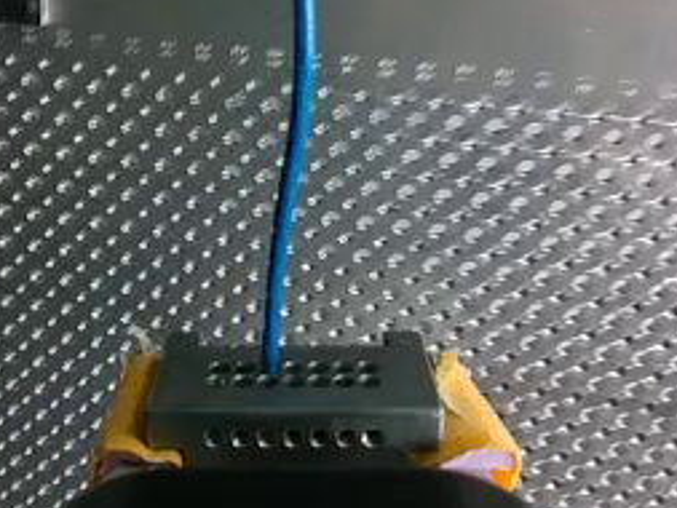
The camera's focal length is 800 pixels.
The camera sees pixel (370, 180) at a depth of 44.9 cm.
The Euclidean distance from pixel (370, 180) to pixel (327, 54) measures 7.2 cm.
The depth of pixel (33, 193) is 47.5 cm.
